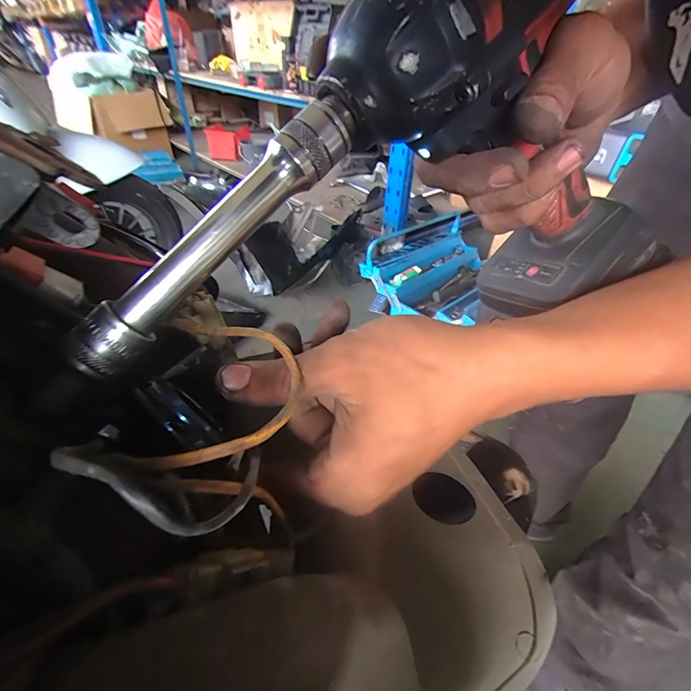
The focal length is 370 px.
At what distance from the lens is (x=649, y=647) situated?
454 millimetres

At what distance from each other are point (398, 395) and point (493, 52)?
0.443 ft

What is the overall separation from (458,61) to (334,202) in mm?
1832

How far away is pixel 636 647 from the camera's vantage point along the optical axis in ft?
1.533

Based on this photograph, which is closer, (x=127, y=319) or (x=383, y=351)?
(x=127, y=319)

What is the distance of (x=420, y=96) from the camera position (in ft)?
0.453

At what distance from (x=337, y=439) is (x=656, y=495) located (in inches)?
19.24

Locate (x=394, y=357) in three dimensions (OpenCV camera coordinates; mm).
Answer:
(20, 5, 154)

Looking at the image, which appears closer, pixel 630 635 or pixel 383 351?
pixel 383 351

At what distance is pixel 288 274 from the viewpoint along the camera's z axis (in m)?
1.252

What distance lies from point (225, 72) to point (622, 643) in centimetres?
281.3

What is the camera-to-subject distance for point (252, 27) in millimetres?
2217

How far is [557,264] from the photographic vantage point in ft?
0.708

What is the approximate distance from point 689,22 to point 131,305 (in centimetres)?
31.6

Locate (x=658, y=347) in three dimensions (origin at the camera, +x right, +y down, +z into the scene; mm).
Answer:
(132, 1, 156)

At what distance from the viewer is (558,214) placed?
209mm

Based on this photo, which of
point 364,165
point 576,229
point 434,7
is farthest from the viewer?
point 364,165

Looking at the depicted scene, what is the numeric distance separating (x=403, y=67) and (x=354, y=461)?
0.487 feet

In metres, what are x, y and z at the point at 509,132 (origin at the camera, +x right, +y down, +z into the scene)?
(0.077, -0.100, 0.174)

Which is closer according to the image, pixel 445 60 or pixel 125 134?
pixel 445 60

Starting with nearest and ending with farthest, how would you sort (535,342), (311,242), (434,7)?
1. (434,7)
2. (535,342)
3. (311,242)

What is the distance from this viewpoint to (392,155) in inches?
54.44

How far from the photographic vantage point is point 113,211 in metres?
1.180
